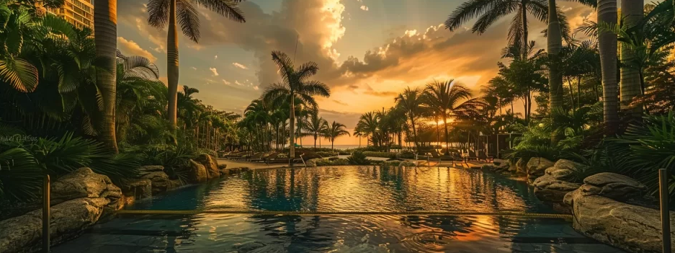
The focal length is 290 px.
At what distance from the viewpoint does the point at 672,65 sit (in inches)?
407

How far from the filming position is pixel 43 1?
1020 centimetres

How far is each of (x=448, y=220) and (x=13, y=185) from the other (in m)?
9.12

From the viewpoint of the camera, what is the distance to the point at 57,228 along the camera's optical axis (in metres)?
5.67

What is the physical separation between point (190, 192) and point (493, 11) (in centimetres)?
2078

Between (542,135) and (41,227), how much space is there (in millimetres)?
16901

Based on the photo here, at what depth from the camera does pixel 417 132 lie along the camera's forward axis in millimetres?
53701

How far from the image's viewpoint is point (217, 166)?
1706cm

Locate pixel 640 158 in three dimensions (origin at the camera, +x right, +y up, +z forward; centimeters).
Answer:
(646, -69, 588)

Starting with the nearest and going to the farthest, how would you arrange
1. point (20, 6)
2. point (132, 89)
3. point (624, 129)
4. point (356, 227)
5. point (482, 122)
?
point (356, 227), point (624, 129), point (20, 6), point (132, 89), point (482, 122)

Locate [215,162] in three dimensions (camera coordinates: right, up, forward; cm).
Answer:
(-680, -201, 1645)

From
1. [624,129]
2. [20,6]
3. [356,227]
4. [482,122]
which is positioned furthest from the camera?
[482,122]

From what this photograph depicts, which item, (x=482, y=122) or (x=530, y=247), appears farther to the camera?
(x=482, y=122)

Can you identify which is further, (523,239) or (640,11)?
(640,11)

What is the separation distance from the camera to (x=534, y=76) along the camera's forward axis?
53.4 feet

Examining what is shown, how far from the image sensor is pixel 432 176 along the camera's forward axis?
15.3 metres

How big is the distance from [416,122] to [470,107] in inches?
815

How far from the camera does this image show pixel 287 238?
5625 millimetres

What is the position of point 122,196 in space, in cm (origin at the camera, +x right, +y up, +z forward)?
(-610, -198, 850)

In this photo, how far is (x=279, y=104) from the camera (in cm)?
2752

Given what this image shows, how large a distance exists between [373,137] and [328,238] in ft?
177

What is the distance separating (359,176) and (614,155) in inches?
422

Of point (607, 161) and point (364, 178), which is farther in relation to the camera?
point (364, 178)
